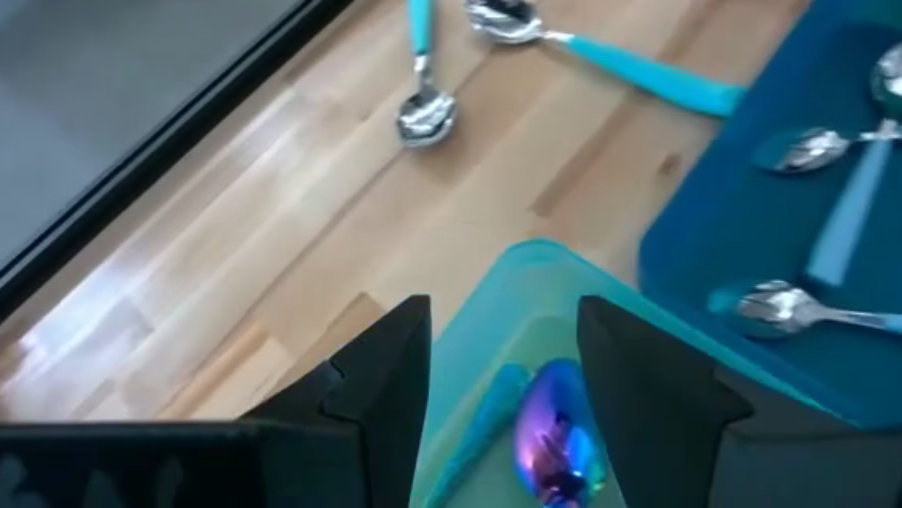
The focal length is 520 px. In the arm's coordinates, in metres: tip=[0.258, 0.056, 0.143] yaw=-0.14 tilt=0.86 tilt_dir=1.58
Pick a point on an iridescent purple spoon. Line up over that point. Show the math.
Iridescent purple spoon: pixel (558, 437)
Going straight down, the gripper lands at: (534, 414)
Error right in the image ~ 0.009 m
Error up in the image ~ -0.010 m
Image right, in the arm's axes = (cos(yaw), sin(yaw)) = (cos(-0.14), sin(-0.14)) = (0.990, -0.140)
Image up, in the arm's axes = (-sin(yaw), cos(yaw)) = (0.140, 0.990)
Move = error right * image right + error up * image up = 0.009 * (0.990, -0.140) + (-0.010) * (0.140, 0.990) = (0.008, -0.011) m
New position = tip + move = (0.258, 0.056) + (0.008, -0.011) = (0.266, 0.045) m
Distance to move = sqrt(0.008**2 + (-0.011)**2) = 0.014 m
Lined up before the move (within 0.02 m)? 0.014 < 0.02, so yes
